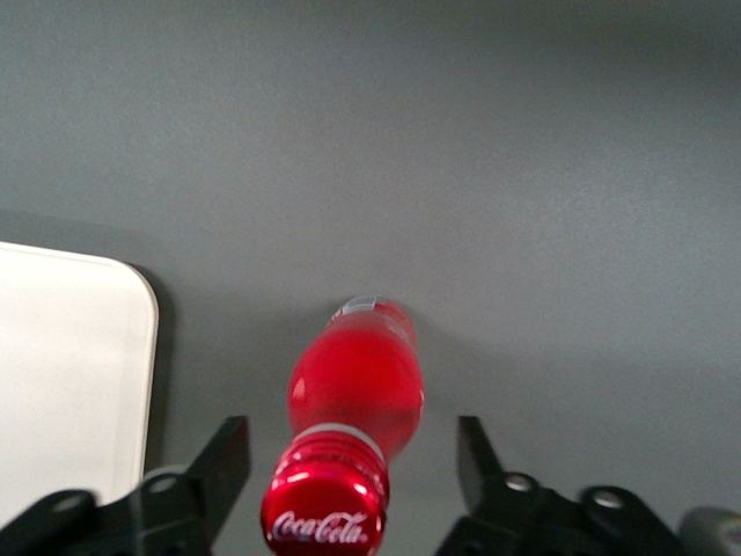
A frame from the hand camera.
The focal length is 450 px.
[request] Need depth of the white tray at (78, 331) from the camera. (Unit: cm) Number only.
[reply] 28.4
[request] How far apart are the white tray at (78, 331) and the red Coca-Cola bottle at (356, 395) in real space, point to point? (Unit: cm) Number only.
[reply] 23.3
